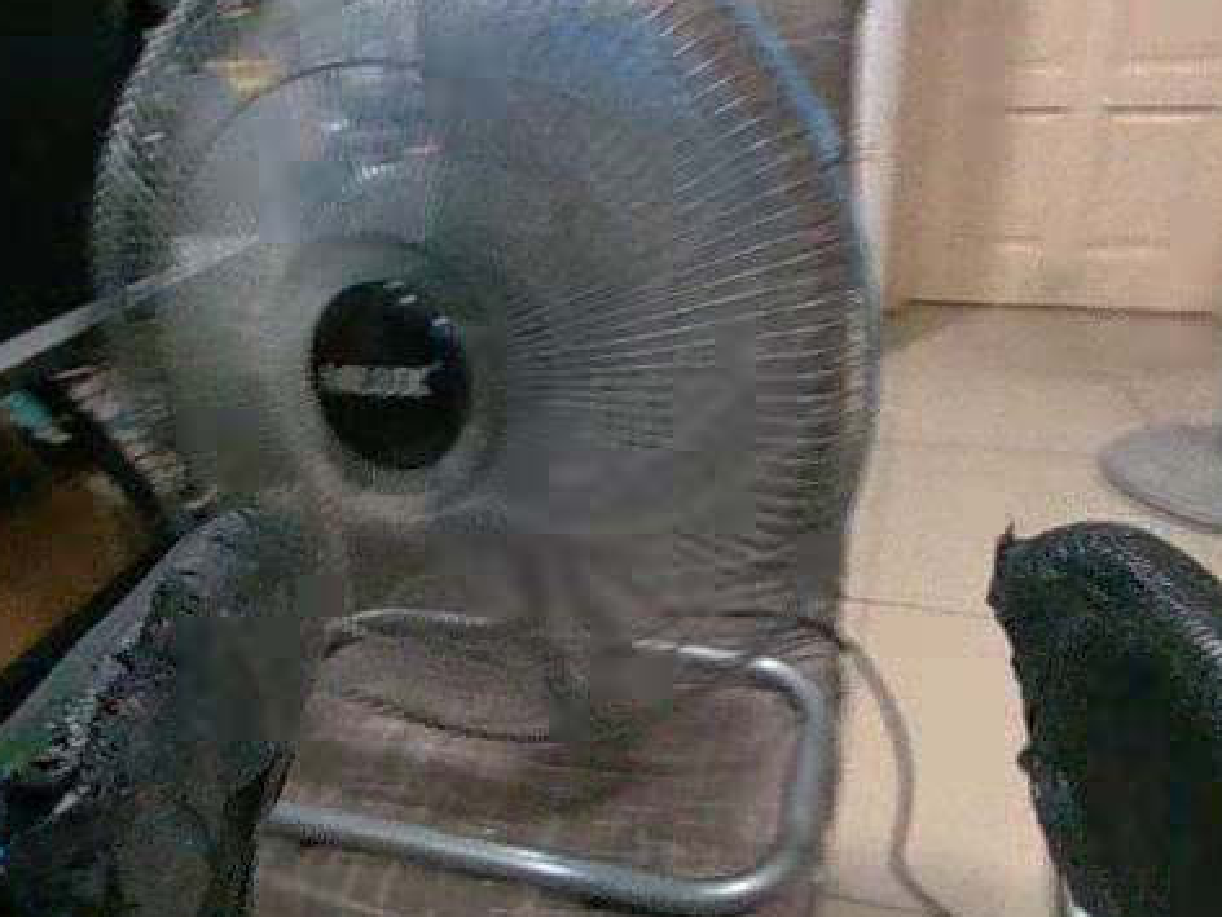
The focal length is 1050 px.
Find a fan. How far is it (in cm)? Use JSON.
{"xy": [482, 283], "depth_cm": 45.8}
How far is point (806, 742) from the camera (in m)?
0.636
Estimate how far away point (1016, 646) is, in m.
0.095
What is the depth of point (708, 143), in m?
0.432
